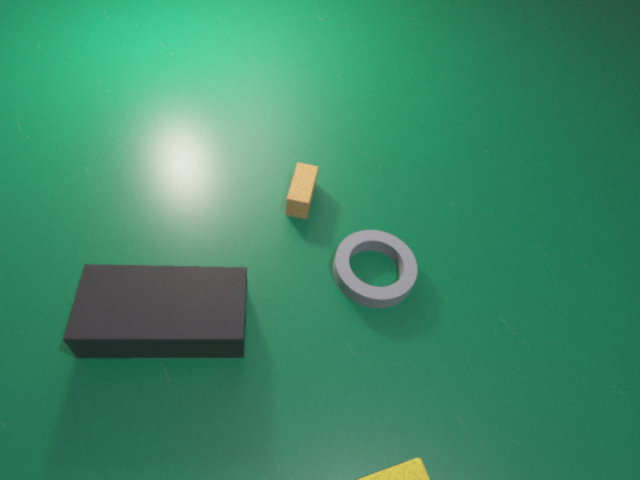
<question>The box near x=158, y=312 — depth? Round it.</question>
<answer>54 cm.</answer>
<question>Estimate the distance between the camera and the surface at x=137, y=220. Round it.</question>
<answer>68 cm.</answer>
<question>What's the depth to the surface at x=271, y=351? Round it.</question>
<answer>58 cm.</answer>
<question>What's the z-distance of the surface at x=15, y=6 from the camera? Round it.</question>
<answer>95 cm.</answer>
